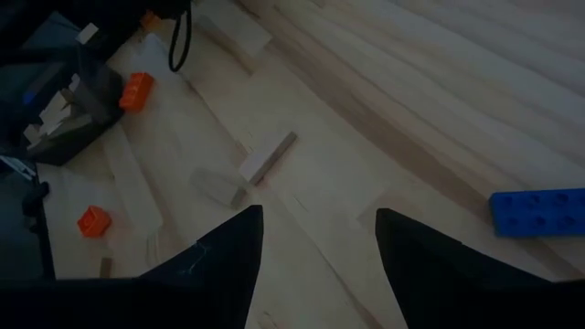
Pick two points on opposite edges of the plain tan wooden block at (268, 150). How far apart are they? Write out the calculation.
Real span ≈ 7.2 cm
Endpoints: (245, 178), (286, 130)
Apparent span = √((286 - 245)² + (178 - 130)²) = 63 px
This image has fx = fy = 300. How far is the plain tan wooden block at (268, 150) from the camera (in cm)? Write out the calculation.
Distance from the camera = focal length × real span / apparent span = 300 × 7.2 / 63 = 34.3 cm
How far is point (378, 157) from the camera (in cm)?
29.6
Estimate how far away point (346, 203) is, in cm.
29.3
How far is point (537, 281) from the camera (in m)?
0.060
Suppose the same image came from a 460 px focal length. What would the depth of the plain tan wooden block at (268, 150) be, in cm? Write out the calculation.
Distance from the camera = focal length × real span / apparent span = 460 × 7.2 / 63 = 52.6 cm
